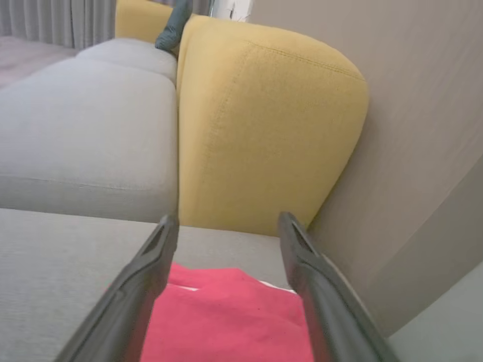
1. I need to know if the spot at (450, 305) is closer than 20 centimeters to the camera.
No.
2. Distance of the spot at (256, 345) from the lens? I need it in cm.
20.5 centimeters.
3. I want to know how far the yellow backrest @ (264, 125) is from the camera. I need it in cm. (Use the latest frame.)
42.7 centimeters.
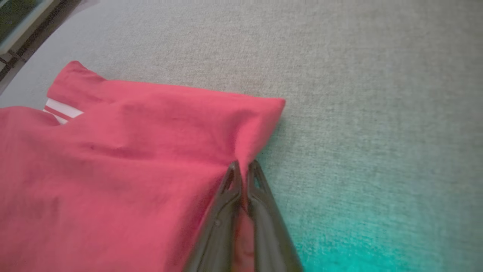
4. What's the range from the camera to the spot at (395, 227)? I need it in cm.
7.6 centimeters.
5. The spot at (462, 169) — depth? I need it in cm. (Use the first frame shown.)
34.1 centimeters.
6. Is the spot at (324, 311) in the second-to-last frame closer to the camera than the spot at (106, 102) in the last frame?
Yes.
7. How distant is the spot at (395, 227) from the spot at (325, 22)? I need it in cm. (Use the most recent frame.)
12.9 centimeters.
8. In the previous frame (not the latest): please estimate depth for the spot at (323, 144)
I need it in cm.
46.6 centimeters.
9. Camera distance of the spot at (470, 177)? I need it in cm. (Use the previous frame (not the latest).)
33.7 centimeters.
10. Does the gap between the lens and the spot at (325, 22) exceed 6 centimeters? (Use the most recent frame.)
Yes.
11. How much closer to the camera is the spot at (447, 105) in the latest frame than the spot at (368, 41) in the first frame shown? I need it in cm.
44.1 centimeters.
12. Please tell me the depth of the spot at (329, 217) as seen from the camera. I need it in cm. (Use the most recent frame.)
8.4 centimeters.
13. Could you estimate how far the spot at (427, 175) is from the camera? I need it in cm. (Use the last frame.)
7.8 centimeters.
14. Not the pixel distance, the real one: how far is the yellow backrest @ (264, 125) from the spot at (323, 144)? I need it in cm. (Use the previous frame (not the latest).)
12.0 centimeters.
